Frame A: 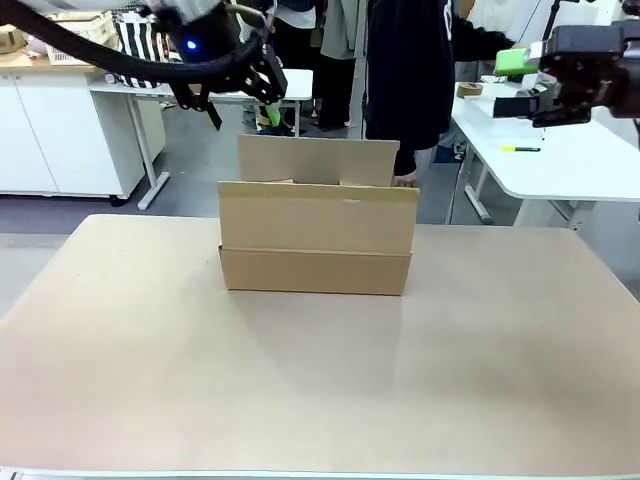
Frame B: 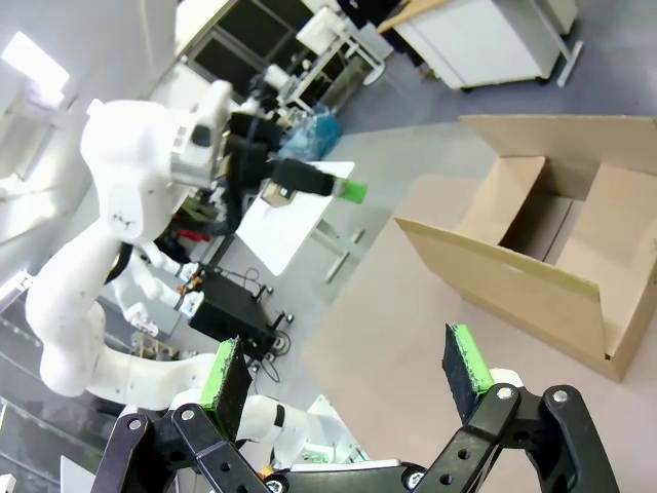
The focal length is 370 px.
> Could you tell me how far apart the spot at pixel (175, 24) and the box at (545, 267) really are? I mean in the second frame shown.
4.68 m
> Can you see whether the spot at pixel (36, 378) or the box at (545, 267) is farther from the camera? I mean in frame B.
The spot at pixel (36, 378)
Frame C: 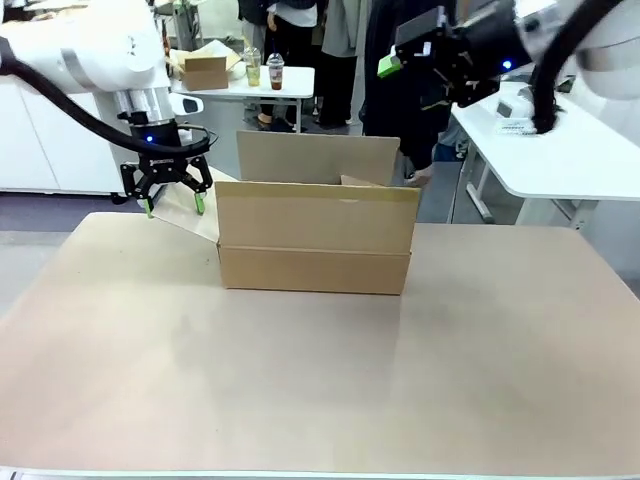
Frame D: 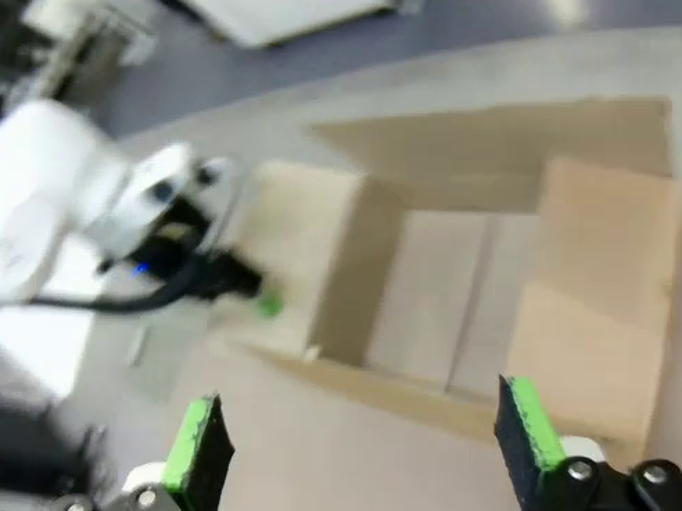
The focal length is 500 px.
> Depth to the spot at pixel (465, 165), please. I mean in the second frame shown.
2.22 m
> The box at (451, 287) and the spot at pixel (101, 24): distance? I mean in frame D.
5.18 m
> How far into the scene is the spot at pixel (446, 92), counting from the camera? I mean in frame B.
2.91 m
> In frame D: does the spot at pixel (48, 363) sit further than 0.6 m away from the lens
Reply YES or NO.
YES
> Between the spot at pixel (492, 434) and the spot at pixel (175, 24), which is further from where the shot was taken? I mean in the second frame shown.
The spot at pixel (175, 24)
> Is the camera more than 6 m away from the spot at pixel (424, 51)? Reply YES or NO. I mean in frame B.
NO
